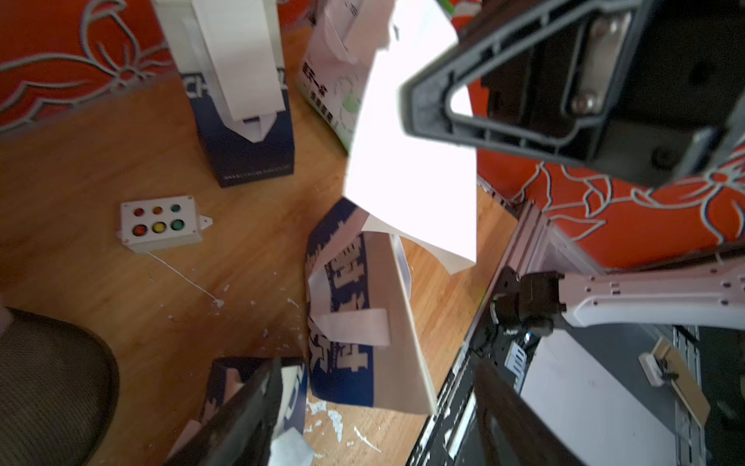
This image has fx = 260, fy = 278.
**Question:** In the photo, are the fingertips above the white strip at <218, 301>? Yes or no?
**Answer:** no

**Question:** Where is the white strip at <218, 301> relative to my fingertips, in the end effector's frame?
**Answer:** left 227 millimeters, then down 173 millimeters, then forward 226 millimeters

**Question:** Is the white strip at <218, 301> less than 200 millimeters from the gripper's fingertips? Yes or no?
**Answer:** no

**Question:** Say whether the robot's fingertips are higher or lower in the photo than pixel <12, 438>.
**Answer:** higher

